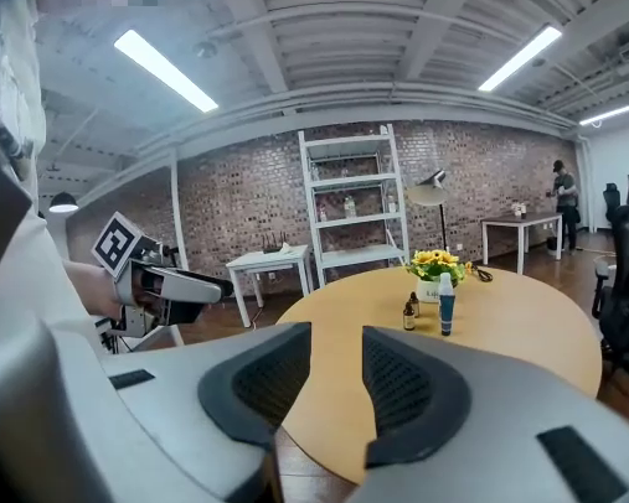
Estimate the distance from the camera to the tube located at (446, 307).
Approximately 0.39m.
Depth estimate for the surface at (227, 180), please.
2.63m from the camera.
What's the spatial distance between the surface at (227, 180) and the tube located at (446, 307)?
It's about 3.03m.
farther from camera: the surface at (189, 283) than the surface at (371, 202)?
no
How far off is the surface at (217, 161) from whoever took this picture?
It's about 2.60m away.
